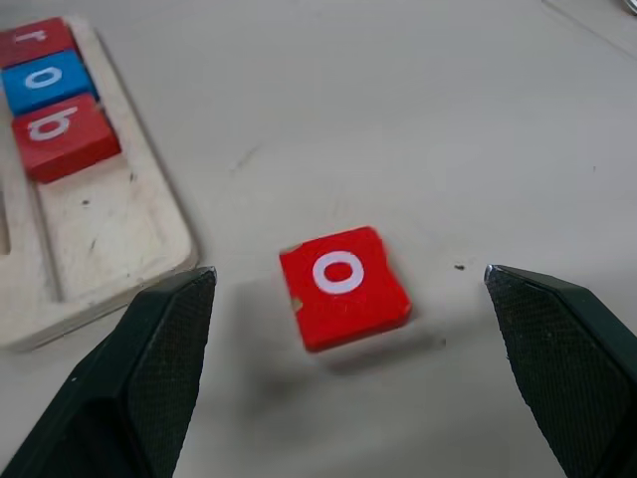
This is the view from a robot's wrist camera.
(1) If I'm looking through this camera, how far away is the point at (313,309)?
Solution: 10.3 cm.
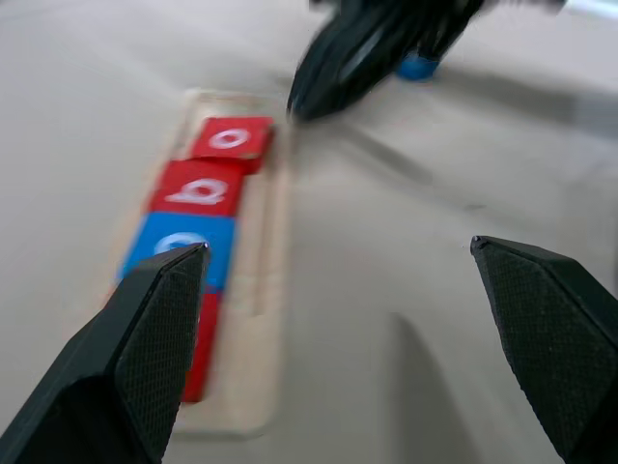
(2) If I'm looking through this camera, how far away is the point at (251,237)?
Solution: 14.4 cm.
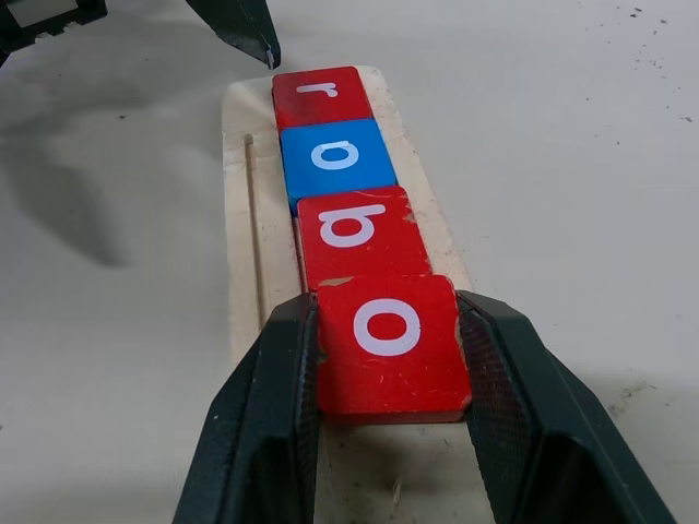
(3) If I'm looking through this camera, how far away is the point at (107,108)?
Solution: 16.7 cm.
